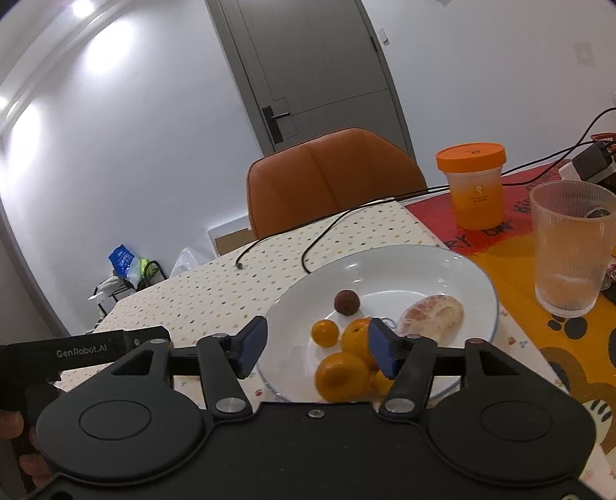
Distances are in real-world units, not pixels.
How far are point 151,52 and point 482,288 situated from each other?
2074 mm

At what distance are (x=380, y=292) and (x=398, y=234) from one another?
153 millimetres

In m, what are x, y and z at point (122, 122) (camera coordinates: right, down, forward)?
(-1.293, -0.875, 1.437)

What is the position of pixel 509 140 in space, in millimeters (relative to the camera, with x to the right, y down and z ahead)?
(639, -377, 737)

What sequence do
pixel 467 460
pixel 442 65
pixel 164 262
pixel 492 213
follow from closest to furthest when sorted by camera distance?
pixel 467 460
pixel 492 213
pixel 442 65
pixel 164 262

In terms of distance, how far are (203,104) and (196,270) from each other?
1.36 metres

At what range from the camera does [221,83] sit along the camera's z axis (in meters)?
1.43

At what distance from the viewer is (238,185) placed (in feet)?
5.53

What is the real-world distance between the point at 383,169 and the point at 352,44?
1.22 meters

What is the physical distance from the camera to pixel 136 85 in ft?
4.43

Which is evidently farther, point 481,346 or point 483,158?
point 483,158

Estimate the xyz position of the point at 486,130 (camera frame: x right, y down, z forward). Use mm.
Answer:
(623, -452, 847)

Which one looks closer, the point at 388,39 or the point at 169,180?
the point at 388,39

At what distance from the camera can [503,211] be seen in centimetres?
36.8

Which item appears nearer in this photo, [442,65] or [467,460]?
[467,460]

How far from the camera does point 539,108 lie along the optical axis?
528mm

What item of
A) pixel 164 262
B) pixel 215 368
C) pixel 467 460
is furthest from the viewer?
pixel 164 262

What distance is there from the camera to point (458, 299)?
23.0 cm

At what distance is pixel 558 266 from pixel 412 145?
66.22 inches

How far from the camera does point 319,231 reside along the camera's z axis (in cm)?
53.1

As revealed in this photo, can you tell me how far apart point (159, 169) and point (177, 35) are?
911 mm

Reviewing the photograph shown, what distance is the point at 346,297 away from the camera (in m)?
0.27

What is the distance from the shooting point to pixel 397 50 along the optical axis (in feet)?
3.95
